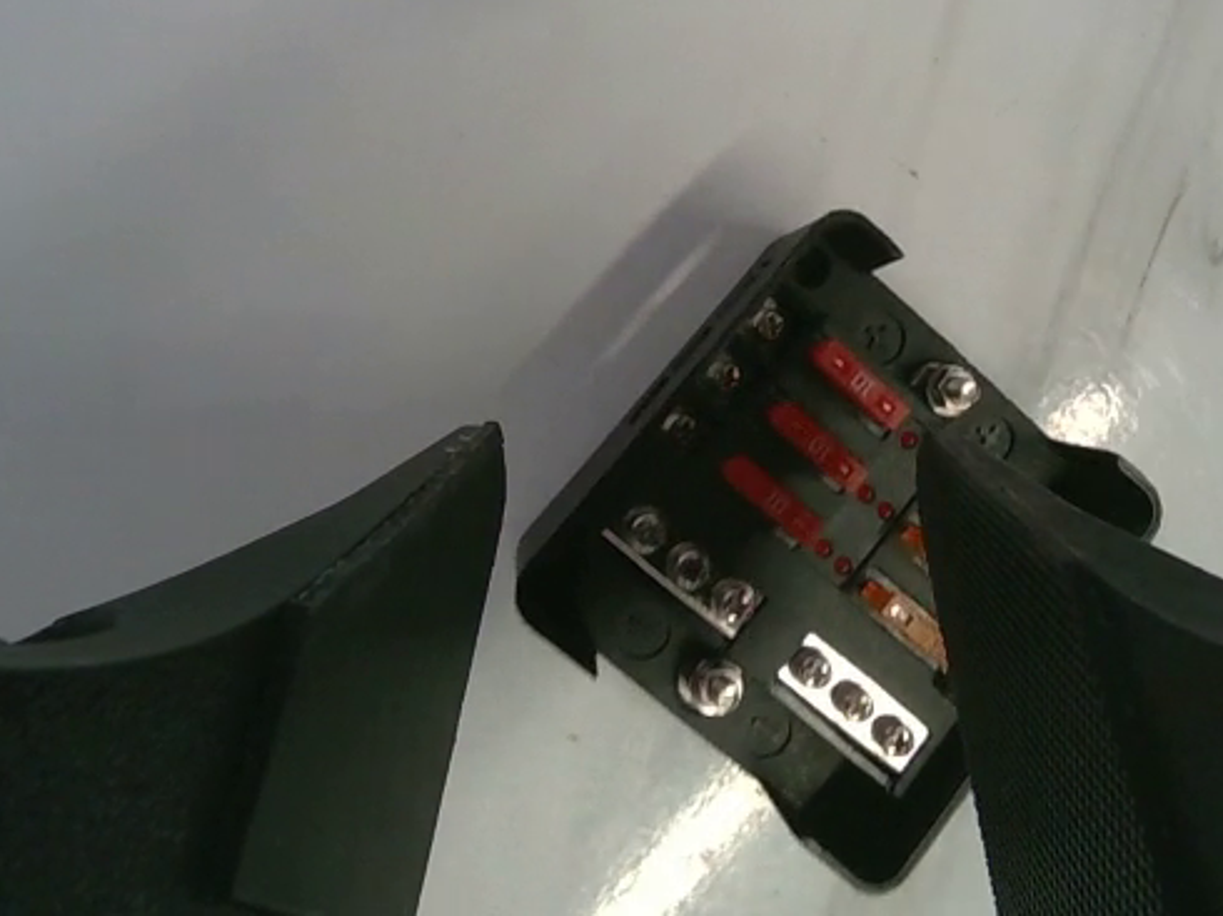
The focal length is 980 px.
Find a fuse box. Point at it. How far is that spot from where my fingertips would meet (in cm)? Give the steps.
Where the fingertips would meet: pixel (668, 439), depth: about 15.0 cm
Fuse box: pixel (784, 567), depth: about 16.7 cm
Ahead = object depth - fingertip depth = 16.7 - 15.0 = 1.7 cm
Right of the fingertips: about 1.9 cm
Down from the fingertips: about 2.4 cm
Straight-line distance = sqrt(ahead^2 + right^2 + down^2) = sqrt(1.7^2 + 1.9^2 + 2.4^2) = 3.5 cm
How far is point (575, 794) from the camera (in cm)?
18.8
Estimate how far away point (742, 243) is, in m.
0.197
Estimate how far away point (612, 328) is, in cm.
19.1
